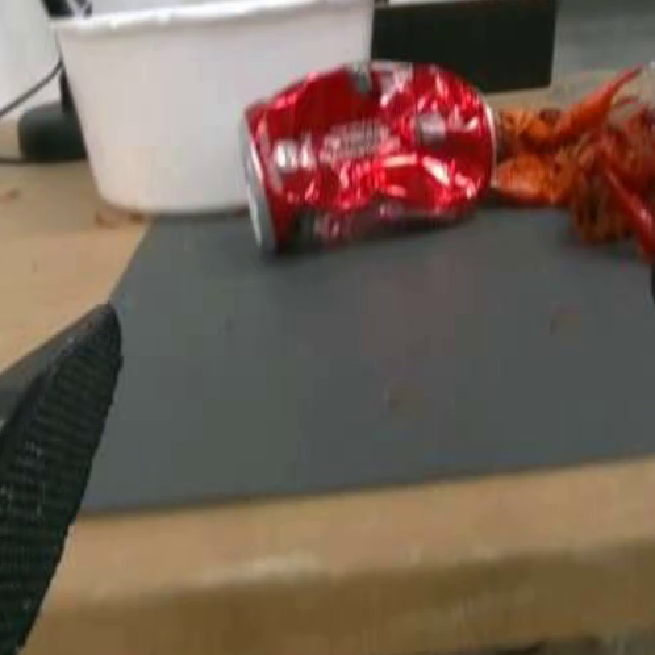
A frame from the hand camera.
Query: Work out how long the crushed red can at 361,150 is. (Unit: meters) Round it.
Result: 0.13
